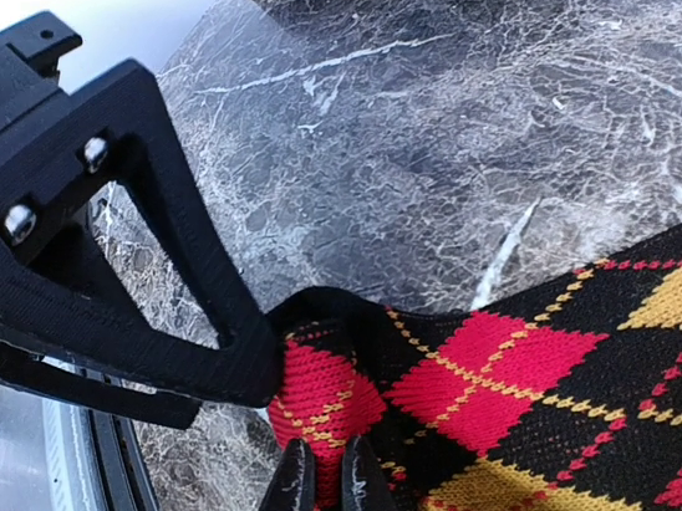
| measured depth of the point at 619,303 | 8 cm |
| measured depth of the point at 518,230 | 11 cm |
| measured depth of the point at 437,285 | 12 cm |
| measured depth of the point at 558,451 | 7 cm |
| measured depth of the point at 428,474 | 9 cm |
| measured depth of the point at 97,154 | 8 cm |
